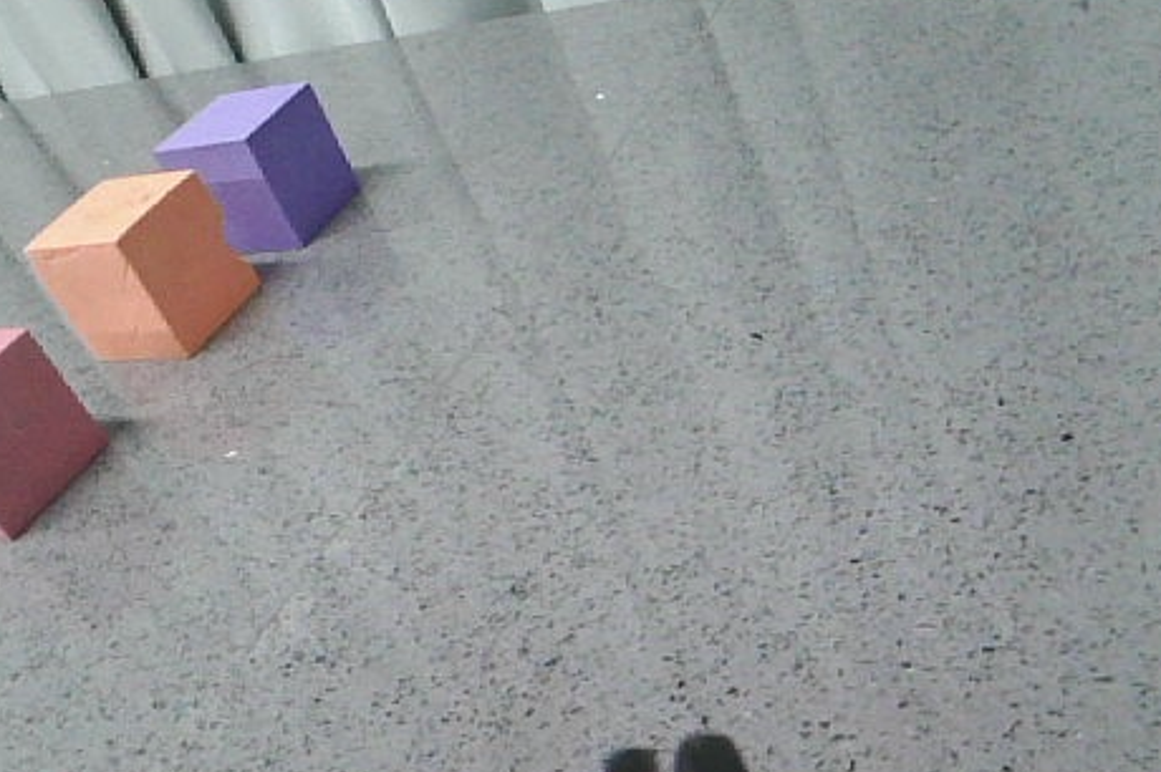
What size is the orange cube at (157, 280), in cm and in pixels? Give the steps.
Real size ~ 8.8 cm
Edges: (91, 189), (204, 344)
Apparent size = sqrt((204 - 91)**2 + (344 - 189)**2) = 192 px
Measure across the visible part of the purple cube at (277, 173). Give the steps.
Real size ~ 7.9 cm
Edges: (215, 102), (324, 225)
Apparent size = sqrt((324 - 215)**2 + (225 - 102)**2) = 164 px
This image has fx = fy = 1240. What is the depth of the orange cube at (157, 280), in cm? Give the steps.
Distance from the camera = focal length * real size / apparent size = 1240 * 8.8 / 192 = 56.8 cm
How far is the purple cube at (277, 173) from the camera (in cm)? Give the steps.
Distance from the camera = focal length * real size / apparent size = 1240 * 7.9 / 164 = 59.7 cm
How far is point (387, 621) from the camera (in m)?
0.386
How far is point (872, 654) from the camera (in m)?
0.320
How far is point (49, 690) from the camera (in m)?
0.408
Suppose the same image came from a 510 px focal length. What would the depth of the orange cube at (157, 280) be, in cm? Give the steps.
Distance from the camera = focal length * real size / apparent size = 510 * 8.8 / 192 = 23.4 cm
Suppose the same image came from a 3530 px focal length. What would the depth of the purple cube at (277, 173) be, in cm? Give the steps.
Distance from the camera = focal length * real size / apparent size = 3530 * 7.9 / 164 = 170.0 cm
